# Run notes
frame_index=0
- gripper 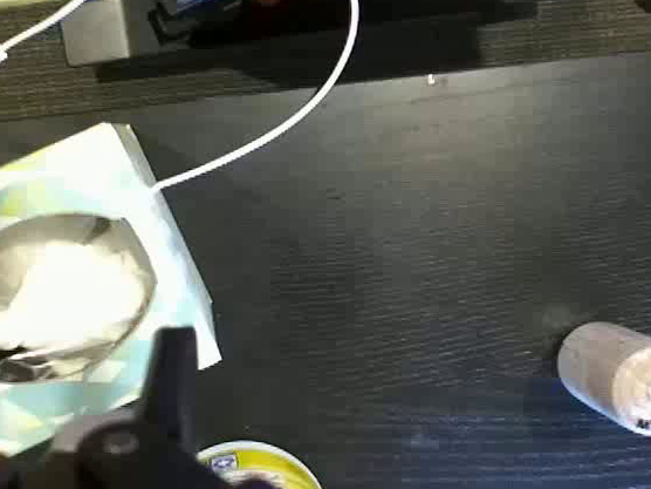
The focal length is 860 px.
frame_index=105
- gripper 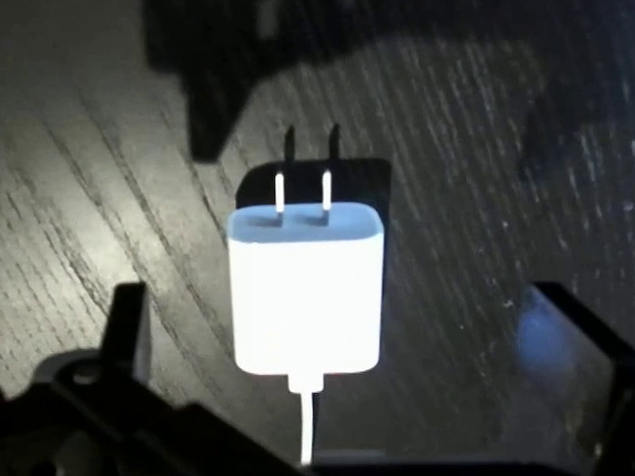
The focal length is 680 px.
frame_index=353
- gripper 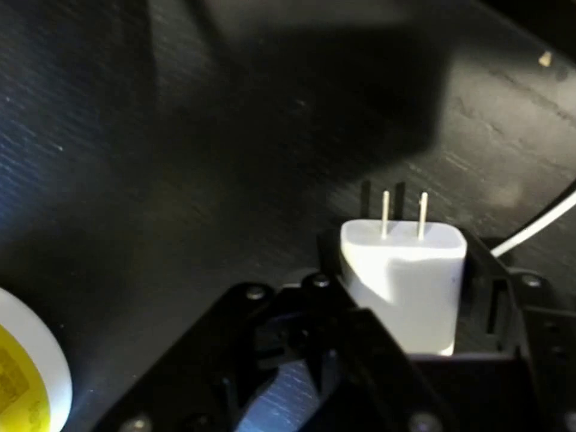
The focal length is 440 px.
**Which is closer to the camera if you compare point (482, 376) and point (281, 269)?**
point (482, 376)

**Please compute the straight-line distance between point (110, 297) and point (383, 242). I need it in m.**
about 0.132 m

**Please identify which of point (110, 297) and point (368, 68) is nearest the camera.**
point (368, 68)

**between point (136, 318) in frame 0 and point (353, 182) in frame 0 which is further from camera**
point (353, 182) in frame 0

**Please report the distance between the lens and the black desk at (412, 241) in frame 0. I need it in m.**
about 0.516 m

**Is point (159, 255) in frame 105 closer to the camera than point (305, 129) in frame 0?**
yes

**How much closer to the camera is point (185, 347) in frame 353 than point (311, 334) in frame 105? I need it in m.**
0.106 m

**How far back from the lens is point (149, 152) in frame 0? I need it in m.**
about 0.488 m

